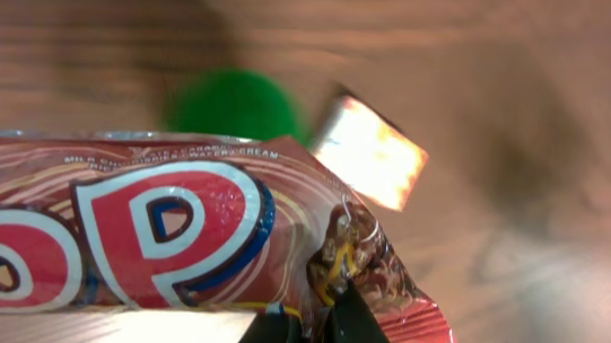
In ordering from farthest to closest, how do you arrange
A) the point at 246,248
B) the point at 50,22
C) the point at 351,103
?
the point at 351,103
the point at 50,22
the point at 246,248

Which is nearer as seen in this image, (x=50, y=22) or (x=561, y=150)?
(x=50, y=22)

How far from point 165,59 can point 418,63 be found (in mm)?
201

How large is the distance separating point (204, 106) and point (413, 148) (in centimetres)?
17.3

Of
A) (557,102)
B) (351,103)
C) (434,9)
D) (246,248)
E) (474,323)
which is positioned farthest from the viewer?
(557,102)

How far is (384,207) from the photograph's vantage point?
301 millimetres

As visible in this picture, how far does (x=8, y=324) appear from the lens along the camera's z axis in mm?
209

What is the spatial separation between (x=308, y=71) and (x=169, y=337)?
20.7cm

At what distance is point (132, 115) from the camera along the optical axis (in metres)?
0.229

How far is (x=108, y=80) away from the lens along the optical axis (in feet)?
0.732

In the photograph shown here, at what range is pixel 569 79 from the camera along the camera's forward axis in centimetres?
38.1

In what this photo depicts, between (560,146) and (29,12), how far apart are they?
46.5 centimetres

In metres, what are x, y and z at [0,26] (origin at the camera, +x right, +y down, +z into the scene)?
(-0.171, -0.081, 0.202)

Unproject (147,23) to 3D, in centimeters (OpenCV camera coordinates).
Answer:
(-10.1, -9.5, 23.0)

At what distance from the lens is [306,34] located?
27.0cm

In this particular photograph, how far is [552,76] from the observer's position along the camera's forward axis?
371mm

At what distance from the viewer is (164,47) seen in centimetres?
23.4

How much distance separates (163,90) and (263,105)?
0.067 metres

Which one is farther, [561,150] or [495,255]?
[561,150]

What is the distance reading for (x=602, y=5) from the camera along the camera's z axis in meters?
0.400

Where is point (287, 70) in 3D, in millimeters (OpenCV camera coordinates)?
(-13, -74, 266)

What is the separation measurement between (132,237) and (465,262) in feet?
1.077

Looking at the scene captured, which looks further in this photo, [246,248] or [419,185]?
[419,185]
